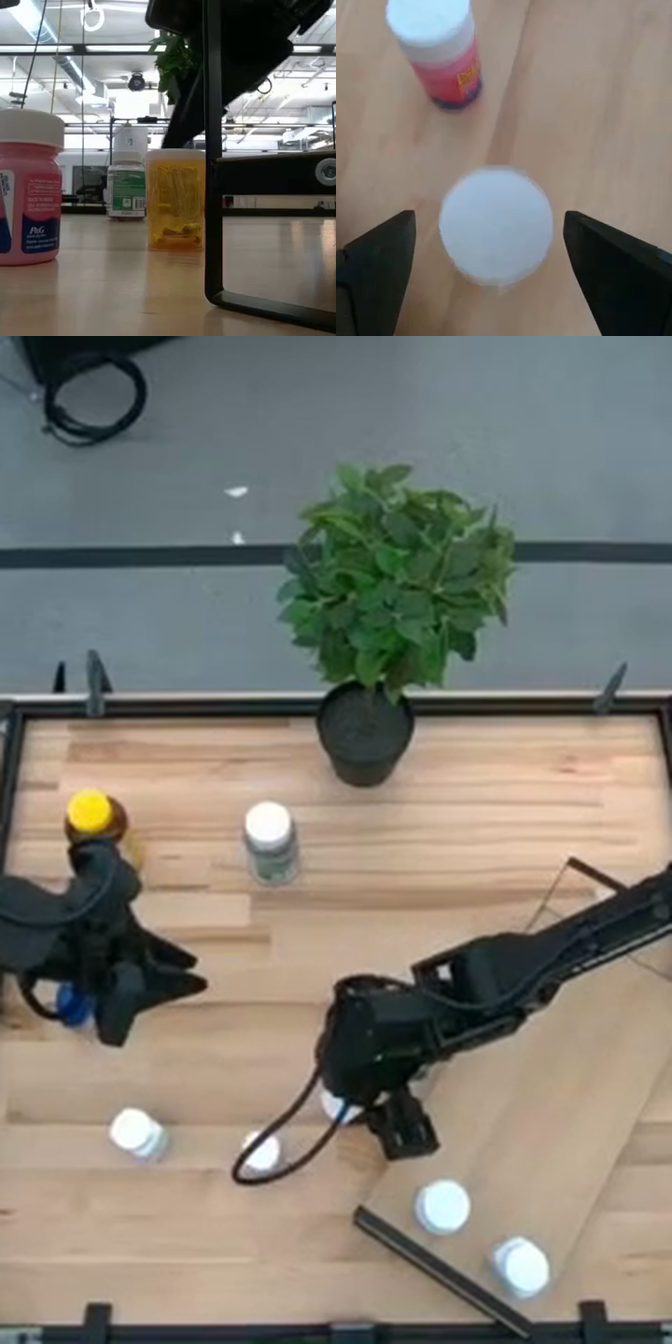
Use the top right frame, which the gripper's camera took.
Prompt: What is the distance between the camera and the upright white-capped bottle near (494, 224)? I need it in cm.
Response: about 11.9 centimetres

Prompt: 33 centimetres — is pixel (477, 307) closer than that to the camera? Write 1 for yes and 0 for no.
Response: 1

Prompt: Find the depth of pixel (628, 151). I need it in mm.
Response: about 194 millimetres

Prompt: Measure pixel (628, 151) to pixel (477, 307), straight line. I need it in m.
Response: about 0.129 metres

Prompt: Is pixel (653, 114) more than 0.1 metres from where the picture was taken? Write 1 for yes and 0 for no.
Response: 1

